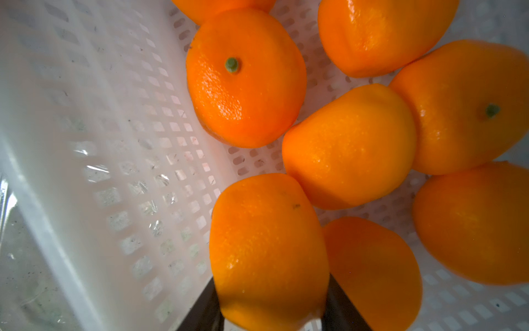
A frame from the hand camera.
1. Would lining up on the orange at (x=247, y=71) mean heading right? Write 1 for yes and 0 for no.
0
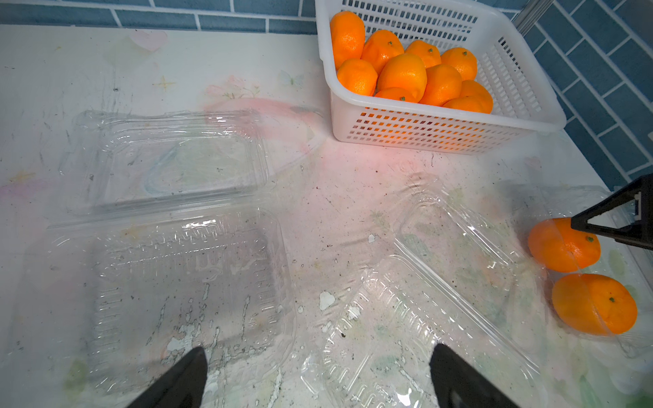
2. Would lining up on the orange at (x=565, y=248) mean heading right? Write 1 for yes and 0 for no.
1
